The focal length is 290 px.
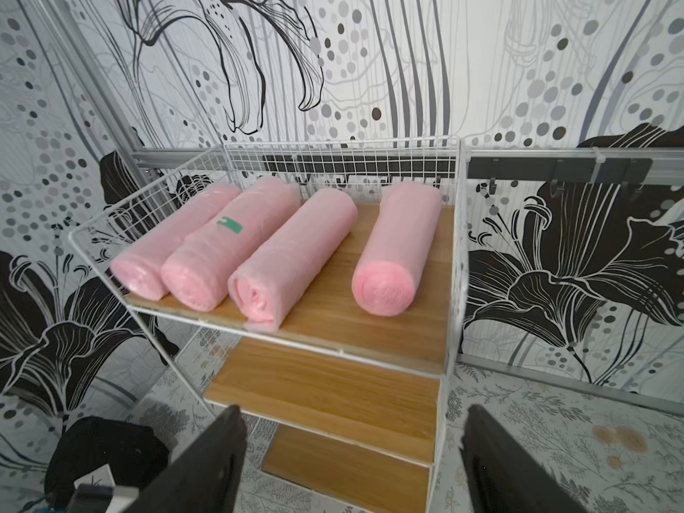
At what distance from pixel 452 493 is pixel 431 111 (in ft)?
1.794

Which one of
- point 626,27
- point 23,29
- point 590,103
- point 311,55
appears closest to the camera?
point 626,27

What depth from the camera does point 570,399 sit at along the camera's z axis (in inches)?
20.40

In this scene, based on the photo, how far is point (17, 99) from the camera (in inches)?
19.52

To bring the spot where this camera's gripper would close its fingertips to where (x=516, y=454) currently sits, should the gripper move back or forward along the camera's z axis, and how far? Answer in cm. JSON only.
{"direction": "back", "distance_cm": 2.5}

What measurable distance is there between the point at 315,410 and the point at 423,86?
40.7cm

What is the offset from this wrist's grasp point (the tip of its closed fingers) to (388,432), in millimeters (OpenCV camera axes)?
(45, 124, 208)

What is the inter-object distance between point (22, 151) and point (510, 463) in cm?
75.7

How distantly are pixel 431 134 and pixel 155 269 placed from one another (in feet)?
1.225

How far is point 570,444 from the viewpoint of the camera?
0.469 metres

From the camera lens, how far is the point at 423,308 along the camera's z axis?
21.4cm

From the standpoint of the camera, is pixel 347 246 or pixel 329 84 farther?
pixel 329 84

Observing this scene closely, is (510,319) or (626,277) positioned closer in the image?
(626,277)

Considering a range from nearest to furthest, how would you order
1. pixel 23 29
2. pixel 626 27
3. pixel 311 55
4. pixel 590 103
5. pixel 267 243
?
pixel 267 243 < pixel 626 27 < pixel 590 103 < pixel 311 55 < pixel 23 29

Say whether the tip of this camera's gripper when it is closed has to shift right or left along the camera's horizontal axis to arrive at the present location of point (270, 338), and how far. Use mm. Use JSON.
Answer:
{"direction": "left", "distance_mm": 61}

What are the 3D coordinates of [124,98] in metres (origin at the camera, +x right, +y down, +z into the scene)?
(-0.429, -0.292, 0.585)

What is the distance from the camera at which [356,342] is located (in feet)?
0.663

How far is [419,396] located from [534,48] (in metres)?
0.390

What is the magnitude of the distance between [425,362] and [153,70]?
0.632m

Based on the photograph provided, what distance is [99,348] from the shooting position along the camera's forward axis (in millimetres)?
648

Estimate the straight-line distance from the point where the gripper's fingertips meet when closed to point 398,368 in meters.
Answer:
0.104

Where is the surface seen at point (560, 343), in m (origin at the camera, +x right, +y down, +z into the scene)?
(0.416, 0.154, 0.529)

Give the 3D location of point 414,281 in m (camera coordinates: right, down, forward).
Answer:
(0.050, 0.016, 0.198)

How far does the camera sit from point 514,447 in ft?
0.238

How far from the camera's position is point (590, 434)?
0.474 meters

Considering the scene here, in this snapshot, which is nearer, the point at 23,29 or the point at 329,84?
the point at 329,84

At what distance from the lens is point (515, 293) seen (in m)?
0.508
